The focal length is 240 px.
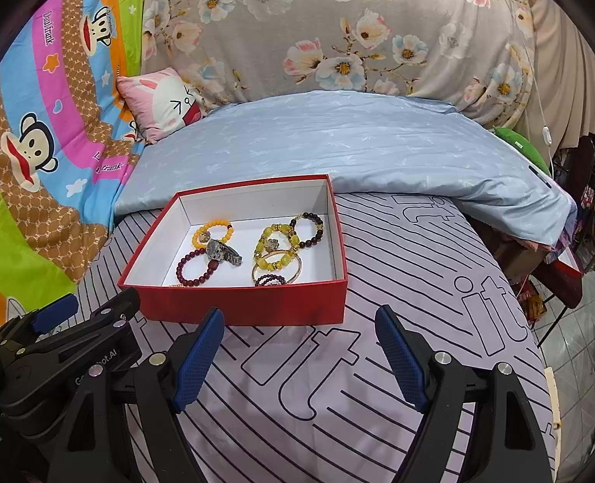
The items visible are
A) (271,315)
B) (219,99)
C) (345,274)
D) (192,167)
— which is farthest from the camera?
(219,99)

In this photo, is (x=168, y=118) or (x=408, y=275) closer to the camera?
(x=408, y=275)

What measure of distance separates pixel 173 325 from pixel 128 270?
0.08 meters

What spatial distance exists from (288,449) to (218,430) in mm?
61

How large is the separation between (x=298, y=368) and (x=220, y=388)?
0.07 m

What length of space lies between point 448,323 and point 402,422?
0.11 meters

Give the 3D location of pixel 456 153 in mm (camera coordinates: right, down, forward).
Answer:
(384, -217, 457)

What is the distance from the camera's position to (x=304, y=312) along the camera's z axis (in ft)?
0.66

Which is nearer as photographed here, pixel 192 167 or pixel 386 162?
pixel 386 162

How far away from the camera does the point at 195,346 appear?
8.2 centimetres

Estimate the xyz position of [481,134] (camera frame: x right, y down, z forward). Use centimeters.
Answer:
(70.0, -41.9, 64.0)

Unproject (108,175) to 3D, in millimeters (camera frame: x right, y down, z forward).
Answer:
(-485, -174, 451)

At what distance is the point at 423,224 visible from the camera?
30.9 cm

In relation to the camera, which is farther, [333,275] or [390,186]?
[390,186]

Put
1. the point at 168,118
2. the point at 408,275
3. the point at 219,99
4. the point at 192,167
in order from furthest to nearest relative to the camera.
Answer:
1. the point at 219,99
2. the point at 168,118
3. the point at 192,167
4. the point at 408,275

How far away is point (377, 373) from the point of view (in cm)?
17.4

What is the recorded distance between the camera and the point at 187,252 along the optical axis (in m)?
0.32

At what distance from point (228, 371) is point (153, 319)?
0.12 m

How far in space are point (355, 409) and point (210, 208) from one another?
321 millimetres

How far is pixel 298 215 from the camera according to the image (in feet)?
1.13

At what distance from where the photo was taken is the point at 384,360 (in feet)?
0.60

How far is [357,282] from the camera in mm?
251

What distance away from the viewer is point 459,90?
74.5 cm
